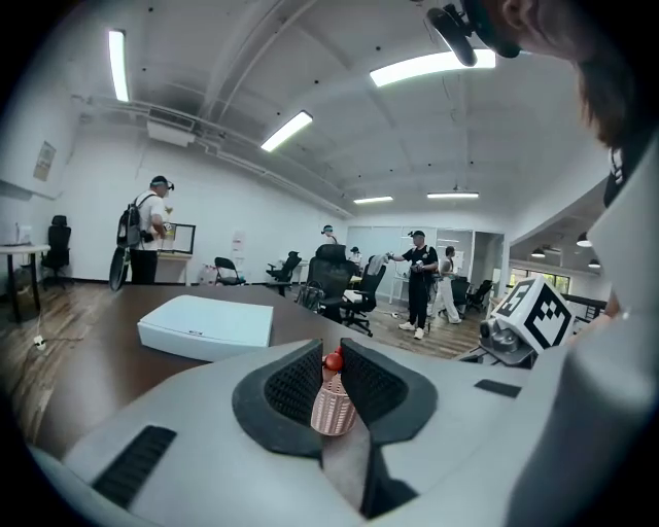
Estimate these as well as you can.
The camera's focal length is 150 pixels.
Prompt: Distance of point <316, 195> from the lens, in m?
Response: 4.47 m

Prompt: Length of the straight line joining point <350, 265> and point <379, 218>, in m?
Response: 4.50 m

Prompt: Less than 13 m from the camera: is that where point <379, 218> is? Write 1 for yes and 0 for no.
Response: 1

Prompt: Do you think point <235, 349> or point <263, 264> is closer to the camera?
Response: point <235, 349>

Prompt: Please tell me the depth of point <350, 265> as seen from the camera. [m]
Response: 1.42 m

Prompt: please estimate depth for point <234, 246>
[m]
Response: 3.24 m

Prompt: How far is point <263, 264> from point <234, 246>, in m?
Response: 0.85 m

Prompt: How far does point <428, 350> lie from the point of view of this shot, in m?
Response: 1.74 m

